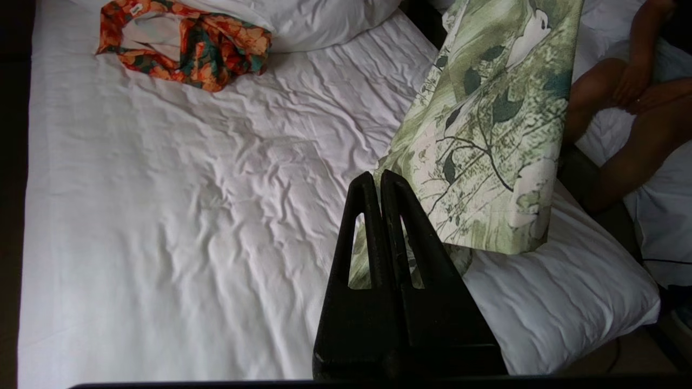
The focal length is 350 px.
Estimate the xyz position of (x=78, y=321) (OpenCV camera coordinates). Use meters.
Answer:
(-0.432, 0.197, 0.556)

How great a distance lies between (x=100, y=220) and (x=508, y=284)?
81.5 centimetres

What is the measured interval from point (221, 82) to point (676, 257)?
152.5 centimetres

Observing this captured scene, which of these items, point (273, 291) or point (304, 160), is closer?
point (273, 291)

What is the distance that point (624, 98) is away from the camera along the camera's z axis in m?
1.191

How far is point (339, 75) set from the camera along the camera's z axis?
1.040 meters

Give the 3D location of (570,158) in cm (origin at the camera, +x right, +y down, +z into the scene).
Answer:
(91.9, -17.0, 141.3)

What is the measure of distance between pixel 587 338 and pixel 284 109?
865 mm

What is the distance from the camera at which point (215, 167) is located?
78.3 centimetres

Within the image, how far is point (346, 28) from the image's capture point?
3.624 ft

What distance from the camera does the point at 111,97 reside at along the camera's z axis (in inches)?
33.69

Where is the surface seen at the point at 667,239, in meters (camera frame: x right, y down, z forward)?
(1.078, 0.132, 1.152)

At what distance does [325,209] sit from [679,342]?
1442mm

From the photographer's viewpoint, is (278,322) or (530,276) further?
(530,276)

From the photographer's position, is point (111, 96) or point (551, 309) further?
point (111, 96)

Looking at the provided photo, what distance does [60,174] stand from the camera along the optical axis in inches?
28.09

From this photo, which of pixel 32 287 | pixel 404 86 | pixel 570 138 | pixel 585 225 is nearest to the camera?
pixel 32 287

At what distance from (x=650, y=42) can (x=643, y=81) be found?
147mm

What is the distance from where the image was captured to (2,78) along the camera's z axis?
1.639 meters

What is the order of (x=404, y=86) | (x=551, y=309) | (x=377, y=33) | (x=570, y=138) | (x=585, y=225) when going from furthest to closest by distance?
(x=570, y=138), (x=377, y=33), (x=404, y=86), (x=585, y=225), (x=551, y=309)

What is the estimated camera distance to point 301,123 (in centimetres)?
90.3

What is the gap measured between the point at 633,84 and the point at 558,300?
93.0cm

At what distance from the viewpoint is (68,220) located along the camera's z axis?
0.658 m
